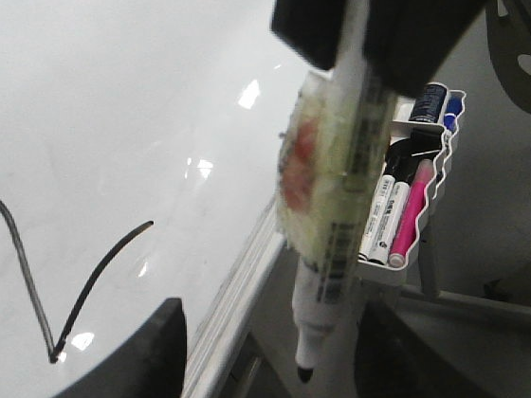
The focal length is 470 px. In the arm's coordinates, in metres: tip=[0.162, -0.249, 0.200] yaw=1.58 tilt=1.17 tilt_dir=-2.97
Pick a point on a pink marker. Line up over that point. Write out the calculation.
Pink marker: at (416, 201)
Going straight down, the gripper lands at: (293, 365)
Error right in the image: about 0.060 m
Error up in the image: about 0.261 m
Image right, in the arm's axes = (cos(yaw), sin(yaw)) = (cos(1.58), sin(1.58)) = (-0.009, 1.000)
Image up, in the arm's axes = (-sin(yaw), cos(yaw)) = (-1.000, -0.009)
Move = error right * image right + error up * image up = 0.060 * (-0.009, 1.000) + 0.261 * (-1.000, -0.009) = (-0.262, 0.058) m
Goal = tip + move = (0.162, -0.249) + (-0.262, 0.058) = (-0.100, -0.191) m
Length of the move = sqrt((-0.262)^2 + 0.058^2) = 0.268 m
Lined up to begin with (within 0.02 m)? 0.268 >= 0.02, so no
